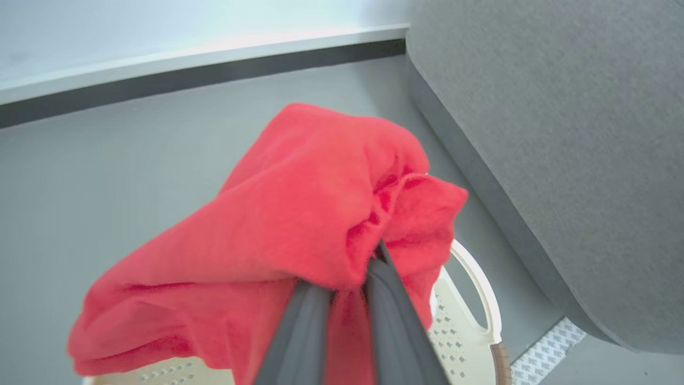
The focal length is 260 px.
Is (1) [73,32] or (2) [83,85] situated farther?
(2) [83,85]

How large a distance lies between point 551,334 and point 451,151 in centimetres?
33.2

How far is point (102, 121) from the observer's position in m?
0.406

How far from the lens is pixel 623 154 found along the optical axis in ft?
0.743

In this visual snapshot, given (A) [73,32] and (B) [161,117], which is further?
(B) [161,117]

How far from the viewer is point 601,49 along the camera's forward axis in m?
0.221

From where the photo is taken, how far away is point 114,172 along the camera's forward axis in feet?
1.235

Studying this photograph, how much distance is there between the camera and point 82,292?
0.308 meters

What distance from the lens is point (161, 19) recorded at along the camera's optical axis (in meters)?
0.358

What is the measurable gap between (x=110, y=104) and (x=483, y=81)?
57.8 cm

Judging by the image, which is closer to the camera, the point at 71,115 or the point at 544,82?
the point at 544,82

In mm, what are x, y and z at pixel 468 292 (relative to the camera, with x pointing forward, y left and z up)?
(403, -197, -138)

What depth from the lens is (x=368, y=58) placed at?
1.887 feet

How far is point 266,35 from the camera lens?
17.55 inches

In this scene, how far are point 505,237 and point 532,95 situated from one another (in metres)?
0.221

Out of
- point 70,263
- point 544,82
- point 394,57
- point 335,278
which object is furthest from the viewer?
point 394,57

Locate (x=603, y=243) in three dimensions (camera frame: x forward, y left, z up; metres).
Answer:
(0.262, -0.275, -0.042)

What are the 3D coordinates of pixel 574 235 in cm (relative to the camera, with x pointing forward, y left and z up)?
(28.7, -26.4, -3.6)

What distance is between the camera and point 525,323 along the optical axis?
1.299 feet

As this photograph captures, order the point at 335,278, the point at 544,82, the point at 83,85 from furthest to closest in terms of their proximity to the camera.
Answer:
the point at 83,85 → the point at 544,82 → the point at 335,278

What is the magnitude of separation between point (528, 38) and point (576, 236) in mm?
224

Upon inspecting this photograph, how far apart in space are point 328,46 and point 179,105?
11.59 inches

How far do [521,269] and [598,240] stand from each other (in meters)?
0.183
